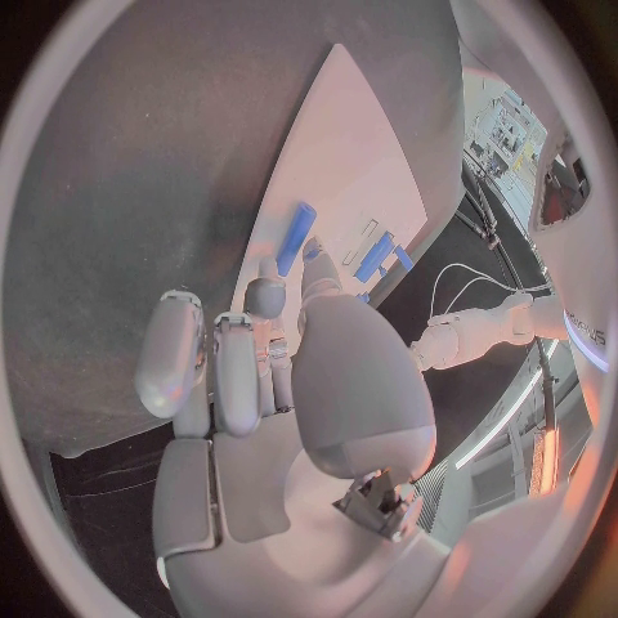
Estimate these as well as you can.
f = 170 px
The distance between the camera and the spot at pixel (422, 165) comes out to 17.0 cm.
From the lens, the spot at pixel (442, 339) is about 34.2 cm away.
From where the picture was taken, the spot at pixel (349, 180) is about 12.7 cm away.
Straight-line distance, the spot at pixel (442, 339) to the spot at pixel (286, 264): 41.7 cm.
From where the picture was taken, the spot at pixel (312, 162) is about 9.8 cm away.
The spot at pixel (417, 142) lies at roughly 13.5 cm from the camera.
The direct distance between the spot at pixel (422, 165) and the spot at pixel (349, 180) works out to 14.6 cm.
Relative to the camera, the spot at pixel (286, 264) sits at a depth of 13.5 cm.
